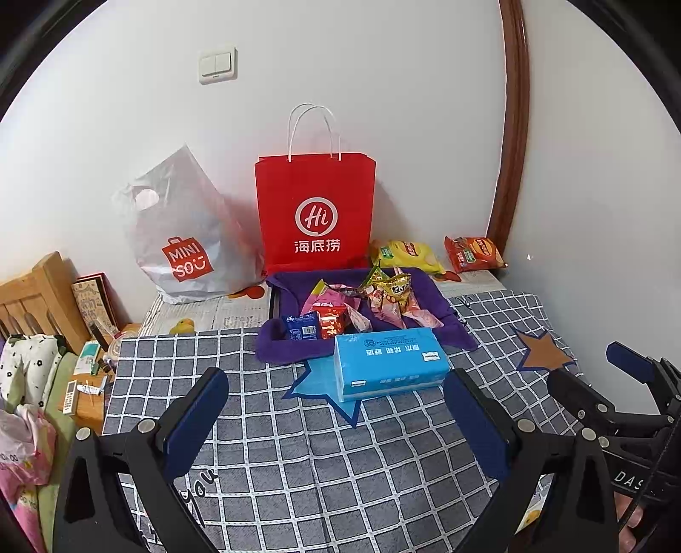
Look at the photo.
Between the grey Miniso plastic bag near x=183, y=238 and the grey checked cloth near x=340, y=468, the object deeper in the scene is the grey Miniso plastic bag.
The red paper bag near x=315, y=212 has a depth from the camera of 49.6 cm.
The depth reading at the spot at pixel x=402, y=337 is 37.4 cm.
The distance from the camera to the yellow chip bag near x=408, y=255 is 62.0 cm.
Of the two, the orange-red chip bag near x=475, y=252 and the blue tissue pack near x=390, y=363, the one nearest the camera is the blue tissue pack.
